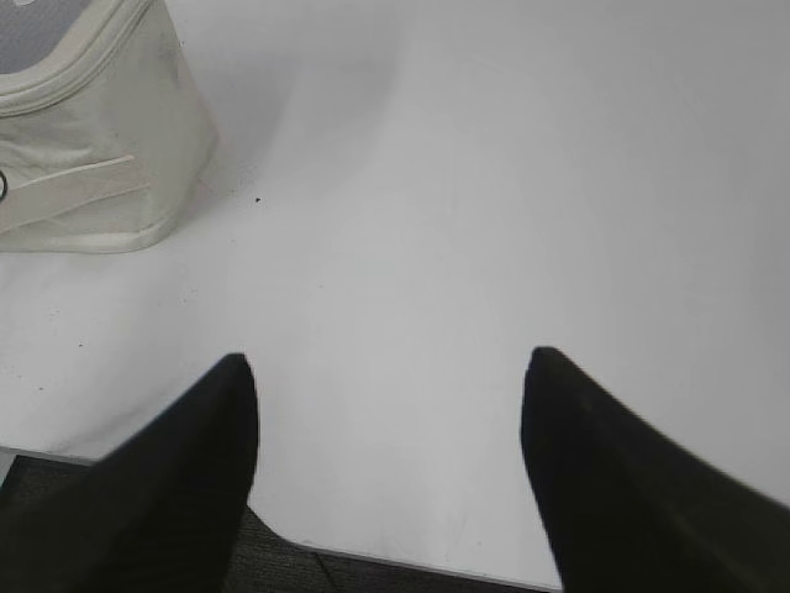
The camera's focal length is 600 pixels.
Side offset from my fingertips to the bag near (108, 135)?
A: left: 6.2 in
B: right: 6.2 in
A

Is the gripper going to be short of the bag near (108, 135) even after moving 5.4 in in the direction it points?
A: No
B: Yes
B

